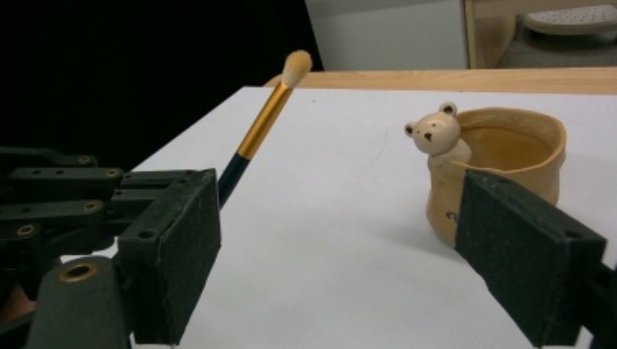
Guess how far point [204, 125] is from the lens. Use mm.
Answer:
Approx. 592 millimetres.
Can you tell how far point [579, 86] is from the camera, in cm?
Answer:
Approx. 38.4 centimetres.
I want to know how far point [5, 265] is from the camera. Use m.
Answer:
Approx. 0.127 metres.
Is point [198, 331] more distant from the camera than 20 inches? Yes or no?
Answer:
No.
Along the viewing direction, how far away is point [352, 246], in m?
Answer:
Approx. 0.291 metres.
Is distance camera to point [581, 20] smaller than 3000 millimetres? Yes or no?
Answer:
Yes.
